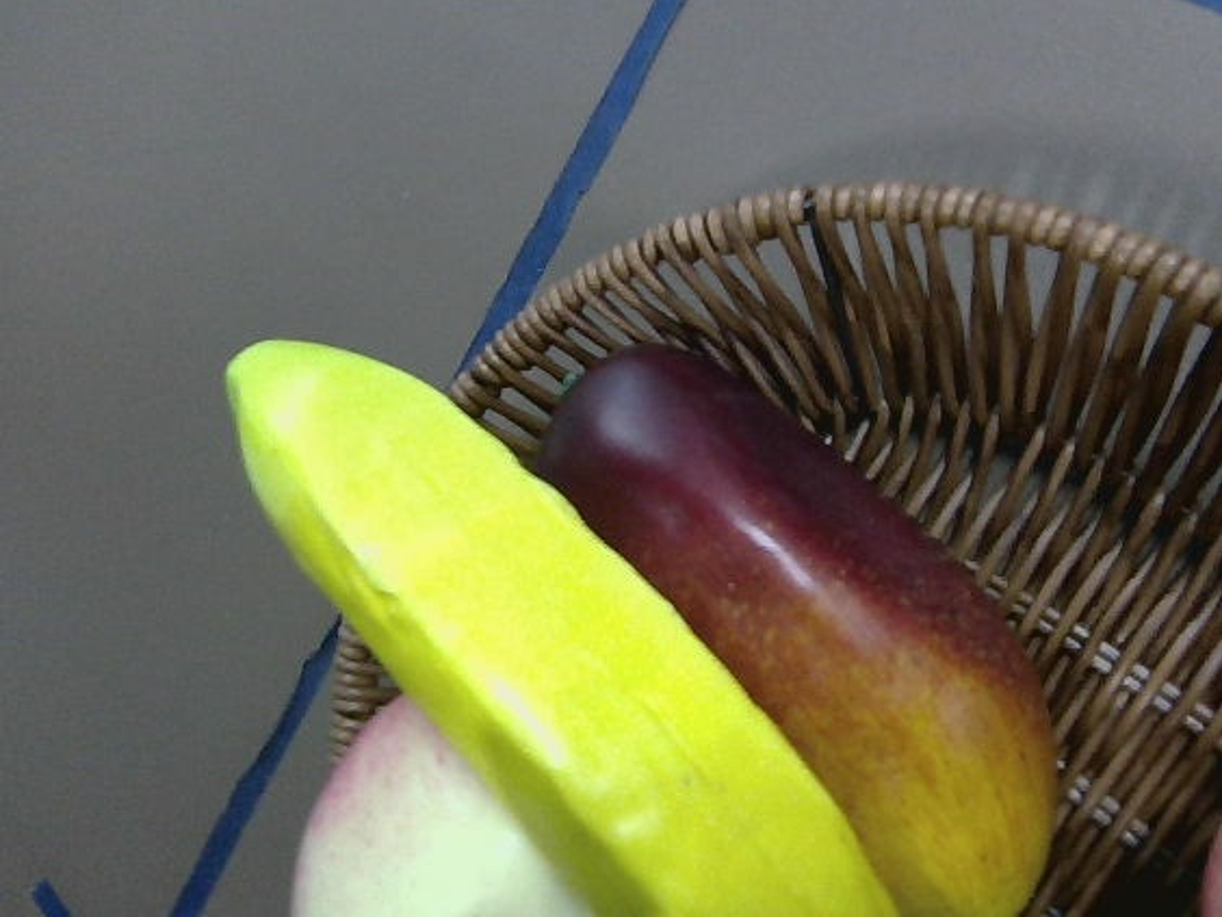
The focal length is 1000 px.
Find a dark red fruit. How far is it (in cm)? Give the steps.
Position in the image: (824, 595)
Endpoints: (616, 356), (974, 785)
Size in the image = √((974 − 616)² + (785 − 356)²) = 559 px
Physical size ≈ 9.6 cm
Depth = focal length × physical size ÷ size in the image = 1000 × 9.6 ÷ 559 = 17.2 cm
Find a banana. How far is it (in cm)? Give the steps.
Position in the image: (564, 681)
Endpoints: (444, 736), (638, 576)
Size in the image = √((638 − 444)² + (736 − 576)²) = 251 px
Physical size ≈ 3.6 cm
Depth = focal length × physical size ÷ size in the image = 1000 × 3.6 ÷ 251 = 14.3 cm
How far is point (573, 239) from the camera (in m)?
0.255
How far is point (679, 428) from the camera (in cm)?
17.6
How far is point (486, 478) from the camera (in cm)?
15.4
